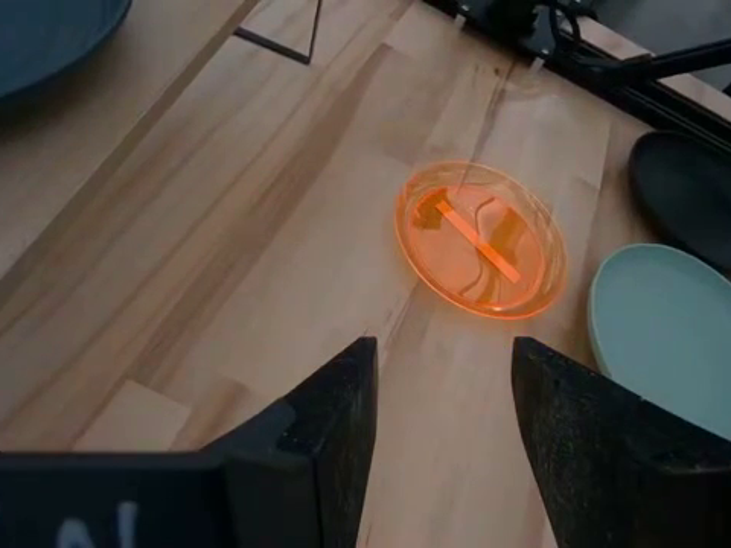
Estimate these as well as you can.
distance from camera to the spot at 375,500?
1) 16.8 inches 2) 8.5 inches 3) 6.0 inches 4) 12.0 inches
4
Give me the range from the camera to the spot at 121,54.
1) 4.9 inches 2) 17.1 inches 3) 9.2 inches 4) 31.9 inches
3
Say which is nearer to the lens: the spot at 125,396 or the orange plate at 482,241.
1) the orange plate at 482,241 2) the spot at 125,396
2
Which of the spot at 86,32 and the spot at 189,405 is the camera farther from?
1) the spot at 189,405 2) the spot at 86,32
1
Distance of the spot at 372,174 from the lens?
1) 17.5 inches 2) 8.1 inches 3) 37.8 inches 4) 81.7 inches
1
How far away does the spot at 475,449 sit from the point where this was shot?
1) 13.3 inches 2) 5.2 inches 3) 8.3 inches
1
